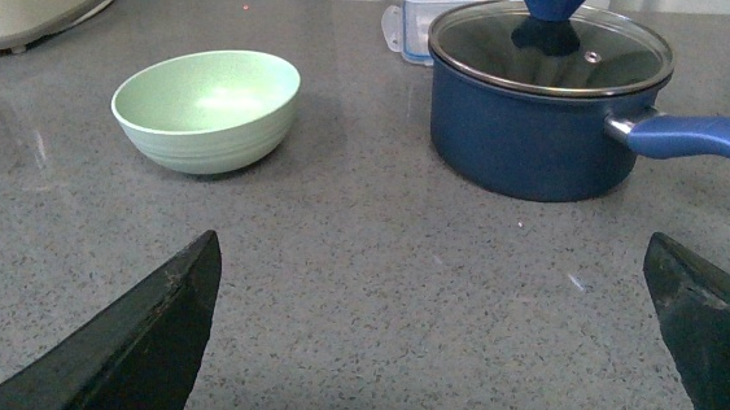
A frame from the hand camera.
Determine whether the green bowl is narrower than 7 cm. No
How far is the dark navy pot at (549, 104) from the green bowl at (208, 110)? 28.1 cm
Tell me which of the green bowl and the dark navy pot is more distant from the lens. The green bowl
